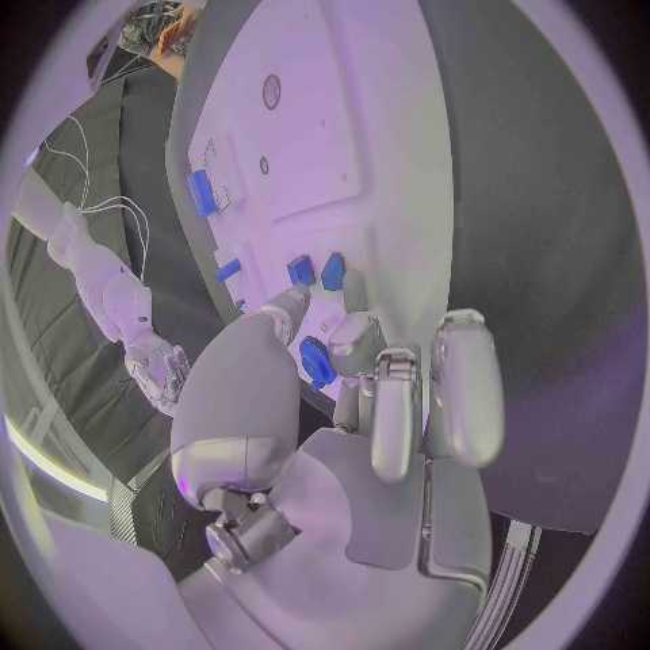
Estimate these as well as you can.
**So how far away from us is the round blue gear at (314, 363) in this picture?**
Somewhere near 0.21 meters.

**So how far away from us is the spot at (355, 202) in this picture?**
Somewhere near 0.11 meters.

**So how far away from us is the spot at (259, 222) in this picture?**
Somewhere near 0.19 meters.

